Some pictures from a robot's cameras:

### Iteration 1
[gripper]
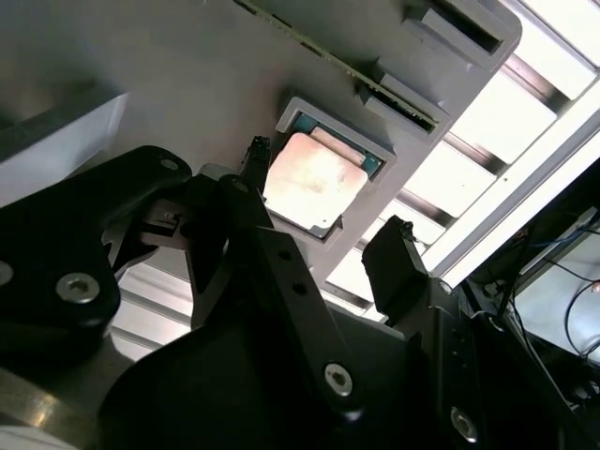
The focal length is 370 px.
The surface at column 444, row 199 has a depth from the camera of 20.9 cm.
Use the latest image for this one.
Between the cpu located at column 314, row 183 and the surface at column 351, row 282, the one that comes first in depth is the cpu located at column 314, row 183.

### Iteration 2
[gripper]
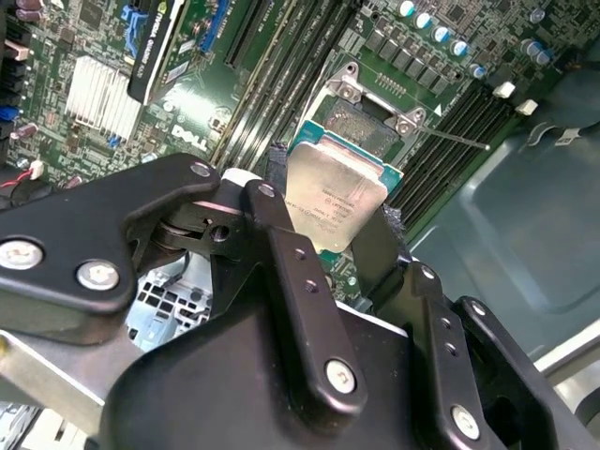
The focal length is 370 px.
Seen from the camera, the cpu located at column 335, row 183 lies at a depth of 14.4 cm.
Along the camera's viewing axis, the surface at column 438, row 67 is 23.4 cm out.
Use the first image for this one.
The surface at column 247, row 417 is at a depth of 5.8 cm.
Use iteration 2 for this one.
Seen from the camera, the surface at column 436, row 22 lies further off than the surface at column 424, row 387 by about 14.7 cm.

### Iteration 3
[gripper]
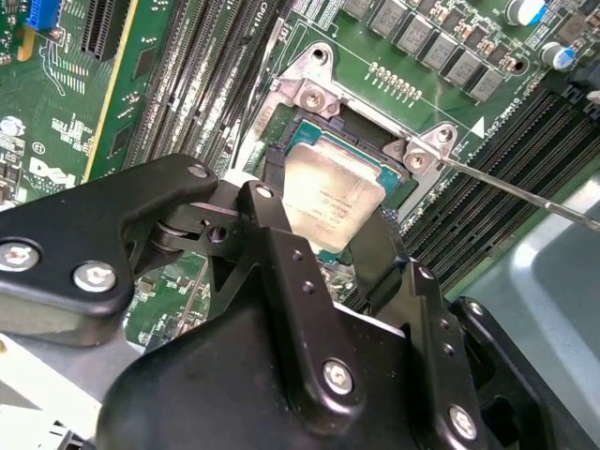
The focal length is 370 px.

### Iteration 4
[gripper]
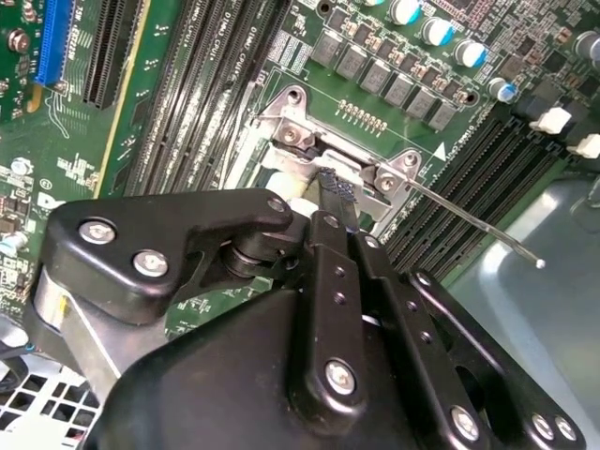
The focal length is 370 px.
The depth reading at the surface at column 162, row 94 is 14.2 cm.
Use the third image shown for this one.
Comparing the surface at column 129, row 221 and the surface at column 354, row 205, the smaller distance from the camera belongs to the surface at column 129, row 221.

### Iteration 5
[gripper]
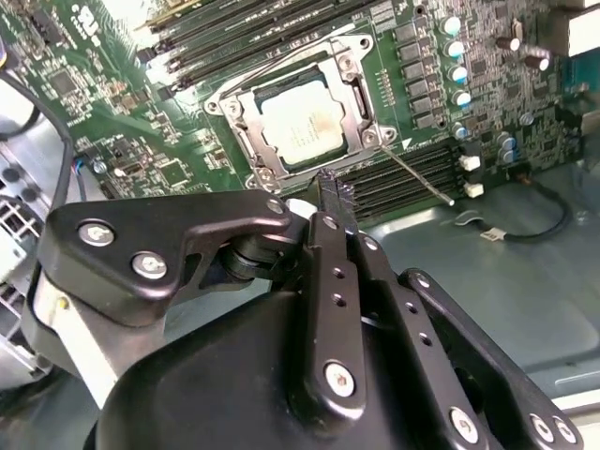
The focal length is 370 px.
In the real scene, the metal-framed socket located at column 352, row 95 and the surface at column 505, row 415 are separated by 17.6 cm, point to point.
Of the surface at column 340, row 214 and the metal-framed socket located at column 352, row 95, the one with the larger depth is the metal-framed socket located at column 352, row 95.
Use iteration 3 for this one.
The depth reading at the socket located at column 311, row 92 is 13.1 cm.
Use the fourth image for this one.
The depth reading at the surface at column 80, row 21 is 13.2 cm.
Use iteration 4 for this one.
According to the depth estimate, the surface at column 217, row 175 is 16.2 cm from the camera.
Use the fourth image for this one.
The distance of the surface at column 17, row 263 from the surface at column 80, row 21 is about 13.3 cm.
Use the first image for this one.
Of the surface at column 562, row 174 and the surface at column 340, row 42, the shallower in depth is the surface at column 340, row 42.
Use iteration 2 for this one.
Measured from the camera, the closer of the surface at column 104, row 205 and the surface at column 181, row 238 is the surface at column 104, row 205.
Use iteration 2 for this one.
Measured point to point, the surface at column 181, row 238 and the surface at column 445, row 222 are 22.9 cm apart.
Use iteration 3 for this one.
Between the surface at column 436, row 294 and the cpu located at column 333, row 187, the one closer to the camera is the surface at column 436, row 294.
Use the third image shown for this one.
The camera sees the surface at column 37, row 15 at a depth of 11.6 cm.
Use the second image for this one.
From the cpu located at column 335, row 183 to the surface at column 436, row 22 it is 14.6 cm.
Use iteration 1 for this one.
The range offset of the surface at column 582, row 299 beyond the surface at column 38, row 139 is 106.1 cm.
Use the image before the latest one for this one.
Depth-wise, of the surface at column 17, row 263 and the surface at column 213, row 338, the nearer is the surface at column 213, row 338.
